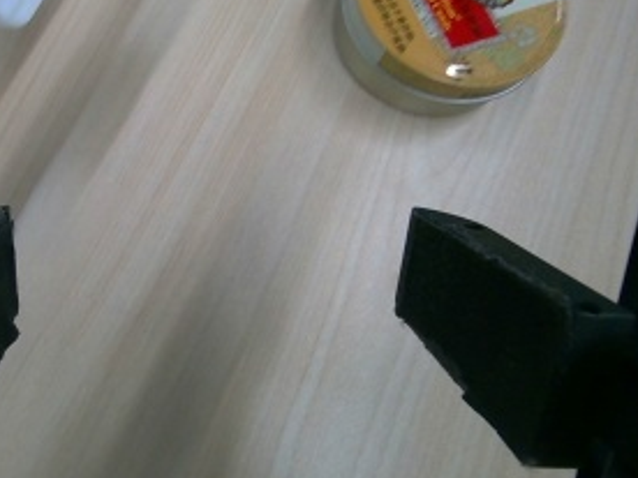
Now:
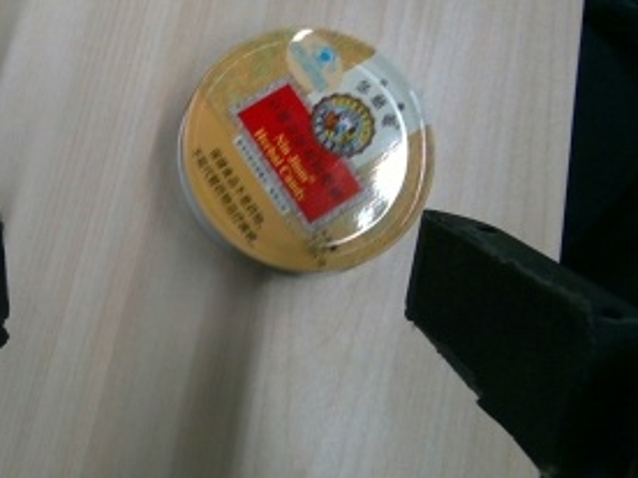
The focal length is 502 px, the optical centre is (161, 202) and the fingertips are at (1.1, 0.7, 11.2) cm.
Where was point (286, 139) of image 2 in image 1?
out of view
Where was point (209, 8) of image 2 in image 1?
out of view
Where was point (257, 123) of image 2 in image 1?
out of view
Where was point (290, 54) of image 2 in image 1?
out of view
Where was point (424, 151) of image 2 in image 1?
[558, 16]
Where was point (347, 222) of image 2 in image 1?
[484, 55]
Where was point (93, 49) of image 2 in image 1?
out of view
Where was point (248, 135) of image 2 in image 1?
out of view
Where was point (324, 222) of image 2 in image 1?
[464, 51]
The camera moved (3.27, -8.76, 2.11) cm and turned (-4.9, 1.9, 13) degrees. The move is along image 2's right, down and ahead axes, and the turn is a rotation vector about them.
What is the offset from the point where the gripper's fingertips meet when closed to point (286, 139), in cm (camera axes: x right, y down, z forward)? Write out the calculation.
In image 1: out of view, so can't triangulate
Estimated depth ≈ 13.9 cm
Right of the camera = (x - centre x) · depth / focal length = (286 - 161) · 13.9 / 502 = 3.5 cm
Down from the camera = (y - centre y) · depth / focal length = (139 - 202) · 13.9 / 502 = -1.7 cm
From the fingertips = (right, down, depth) - fingertips = (3.5, -1.7, 13.9) - (1.1, 0.7, 11.2) = (2.4, -2.4, 2.7) cm
Is that point where the fingertips would close? no
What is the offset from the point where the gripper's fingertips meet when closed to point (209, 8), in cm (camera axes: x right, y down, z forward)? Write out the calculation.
In image 1: out of view, so can't triangulate
Estimated depth ≈ 17.1 cm
Right of the camera = (x - centre x) · depth / focal length = (209 - 161) · 17.1 / 502 = 1.6 cm
Down from the camera = (y - centre y) · depth / focal length = (8 - 202) · 17.1 / 502 = -6.6 cm
From the fingertips = (right, down, depth) - fingertips = (1.6, -6.6, 17.1) - (1.1, 0.7, 11.2) = (0.5, -7.3, 5.9) cm
Is that point where the fingertips would close? no
